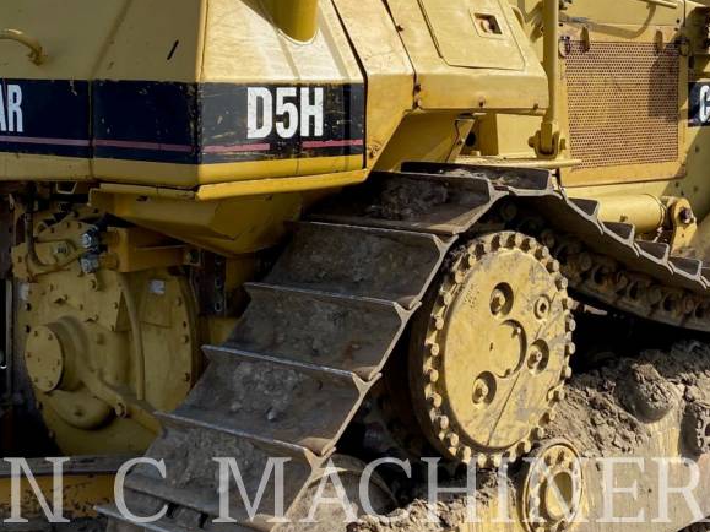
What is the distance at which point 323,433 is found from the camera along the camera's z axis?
3467 mm

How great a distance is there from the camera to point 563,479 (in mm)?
4471

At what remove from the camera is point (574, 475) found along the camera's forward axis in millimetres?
4494

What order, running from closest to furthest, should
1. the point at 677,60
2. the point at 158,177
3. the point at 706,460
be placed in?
the point at 158,177 → the point at 706,460 → the point at 677,60

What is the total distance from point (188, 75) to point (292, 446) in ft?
3.19

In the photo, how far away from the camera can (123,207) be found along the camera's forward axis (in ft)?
12.7

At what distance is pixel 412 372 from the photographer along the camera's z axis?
151 inches

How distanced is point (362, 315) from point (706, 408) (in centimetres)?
199

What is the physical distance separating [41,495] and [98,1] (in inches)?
64.4

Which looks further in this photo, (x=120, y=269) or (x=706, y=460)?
(x=706, y=460)

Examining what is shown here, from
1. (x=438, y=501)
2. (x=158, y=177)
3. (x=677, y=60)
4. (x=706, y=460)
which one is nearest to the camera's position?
(x=158, y=177)

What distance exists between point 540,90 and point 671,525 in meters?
1.75

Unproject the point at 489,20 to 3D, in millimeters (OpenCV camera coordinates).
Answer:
(445, -812, 4323)

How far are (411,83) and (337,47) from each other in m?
0.30

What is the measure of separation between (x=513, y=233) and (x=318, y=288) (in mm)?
623

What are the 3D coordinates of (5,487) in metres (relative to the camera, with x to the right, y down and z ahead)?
(-1.11, 0.70, 4.42)

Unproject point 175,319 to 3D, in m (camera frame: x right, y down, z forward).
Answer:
(-0.58, 0.17, 4.38)

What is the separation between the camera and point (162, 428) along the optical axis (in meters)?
3.87

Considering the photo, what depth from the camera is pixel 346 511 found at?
3832 millimetres

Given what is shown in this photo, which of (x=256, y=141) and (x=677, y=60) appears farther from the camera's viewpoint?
(x=677, y=60)

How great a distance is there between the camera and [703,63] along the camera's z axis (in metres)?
6.23

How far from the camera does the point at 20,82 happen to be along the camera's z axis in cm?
378

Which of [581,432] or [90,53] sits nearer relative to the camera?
[90,53]
